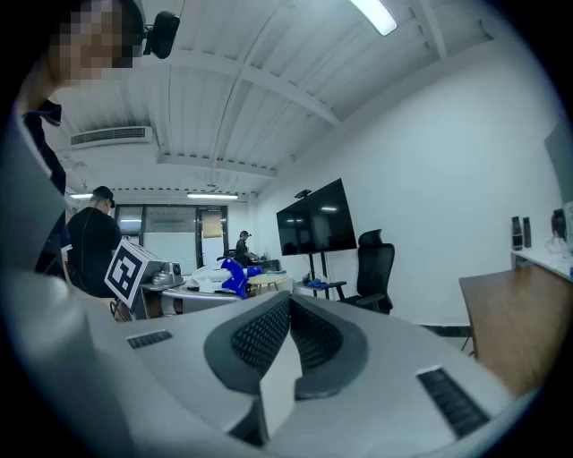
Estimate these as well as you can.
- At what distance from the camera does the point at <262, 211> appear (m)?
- It's 3.253 meters away.
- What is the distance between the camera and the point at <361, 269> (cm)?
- Its depth is about 128.9 centimeters.
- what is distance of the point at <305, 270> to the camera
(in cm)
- Somewhere near 206.5 centimeters.
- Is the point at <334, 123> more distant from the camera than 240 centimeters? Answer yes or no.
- No
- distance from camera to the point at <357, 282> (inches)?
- The camera is 51.6 inches from the point at <357, 282>.
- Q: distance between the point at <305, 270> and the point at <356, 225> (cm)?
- About 106.1 centimeters.
